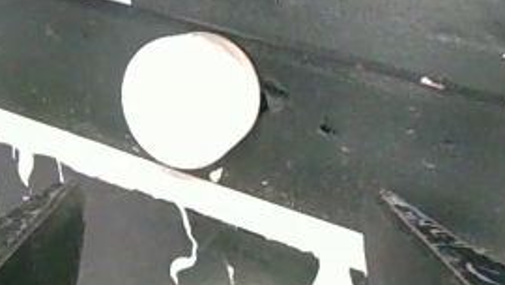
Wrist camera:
[request] What's the grasp width for the white cap near (x=189, y=85)?
[reply] 3.3 centimetres
[request] What's the distance from my viewpoint to the white cap near (x=189, y=85)?
[reply] 17.2 centimetres
